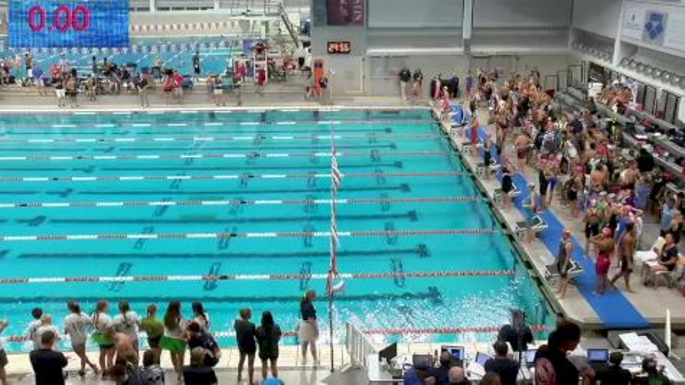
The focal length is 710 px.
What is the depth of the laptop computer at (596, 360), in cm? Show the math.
Edges: (586, 357), (609, 357)
Actual size ≈ 21.9 cm
Size in pixels = 609 - 586 = 23 px
Distance = focal length * actual size / size in pixels = 710 * 21.9 / 23 = 676.0 cm
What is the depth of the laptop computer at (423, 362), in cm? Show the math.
Edges: (412, 361), (432, 361)
Actual size ≈ 18.9 cm
Size in pixels = 432 - 412 = 20 px
Distance = focal length * actual size / size in pixels = 710 * 18.9 / 20 = 670.9 cm
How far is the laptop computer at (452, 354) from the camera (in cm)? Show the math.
Edges: (440, 354), (464, 354)
Actual size ≈ 24.2 cm
Size in pixels = 464 - 440 = 24 px
Distance = focal length * actual size / size in pixels = 710 * 24.2 / 24 = 715.9 cm
